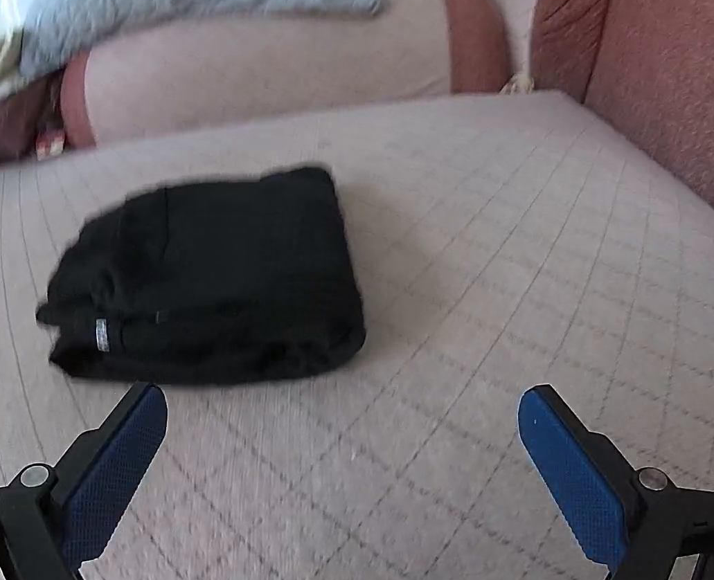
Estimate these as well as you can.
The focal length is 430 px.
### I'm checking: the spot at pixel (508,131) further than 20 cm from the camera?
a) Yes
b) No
a

